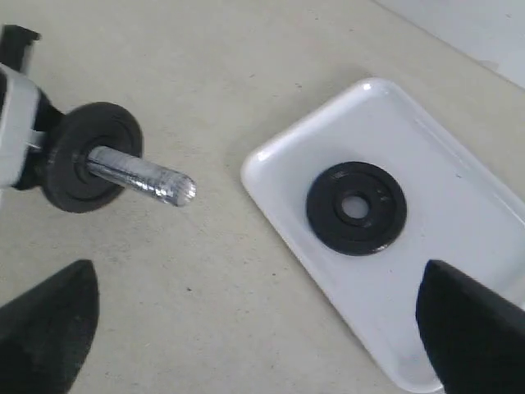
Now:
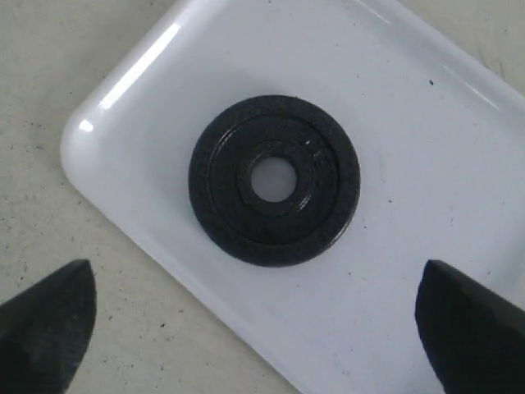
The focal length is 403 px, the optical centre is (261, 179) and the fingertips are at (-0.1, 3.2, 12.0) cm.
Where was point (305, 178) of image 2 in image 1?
[374, 210]
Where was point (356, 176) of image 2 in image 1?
[404, 215]
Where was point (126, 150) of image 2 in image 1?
[275, 176]
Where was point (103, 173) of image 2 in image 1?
[261, 184]
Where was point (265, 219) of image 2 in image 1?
[346, 225]
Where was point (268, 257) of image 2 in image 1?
[344, 246]
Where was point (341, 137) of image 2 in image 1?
[399, 192]
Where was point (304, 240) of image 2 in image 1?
[367, 242]
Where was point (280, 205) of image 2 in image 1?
[356, 220]
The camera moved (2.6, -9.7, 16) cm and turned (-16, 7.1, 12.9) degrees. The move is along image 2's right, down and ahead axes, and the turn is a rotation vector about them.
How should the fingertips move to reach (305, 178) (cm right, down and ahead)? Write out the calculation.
In image 1: (374, 210)
Lens distortion: small
With the camera's turn undone = (374, 210) rotated by (16, -7.1, -12.9) degrees = (315, 77)
Shift in y = 77 − 178 = -101 px
Pixels from centre = 77 − 179 = -102 px
Depth = (focal length × move down − pixels from centre × move ahead) / shift = (403 × (-9.7) − (-102) × 16) / (-101) = (-3909.1 − (-1632)) / (-101) = -2277.1 / (-101) = 22.5 cm
Right of the camera = (x − centre x) × depth / focal length = (305 − 261) × 22.5 / 403 = 2.5 cm
Down from the camera = (y − centre y) × depth / focal length = (178 − 179) × 22.5 / 403 = -0.1 cm
Offset = (right, down, depth) − fingertips = (2.5, -0.1, 22.5) − (-0.1, 3.2, 12.0) = (2.6, -3.3, 10.5) cm
Would closing now pinch that exact spot? no
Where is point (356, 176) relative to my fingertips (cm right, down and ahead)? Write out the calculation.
In image 1: (404, 215)
Lens distortion: small
With the camera's turn undone = (404, 215) rotated by (16, -7.1, -12.9) degrees = (344, 76)
Shift in y = 76 − 176 = -100 px
Pixels from centre = 76 − 179 = -103 px
Depth = (focal length × move down − pixels from centre × move ahead) / shift = (403 × (-9.7) − (-103) × 16) / (-100) = (-3909.1 − (-1648)) / (-100) = -2261.1 / (-100) = 22.6 cm
Right of the camera = (x − centre x) × depth / focal length = (356 − 261) × 22.6 / 403 = 5.3 cm
Down from the camera = (y − centre y) × depth / focal length = (176 − 179) × 22.6 / 403 = -0.2 cm
Offset = (right, down, depth) − fingertips = (5.3, -0.2, 22.6) − (-0.1, 3.2, 12.0) = (5.4, -3.4, 10.6) cm
Would closing now pinch that exact spot? no
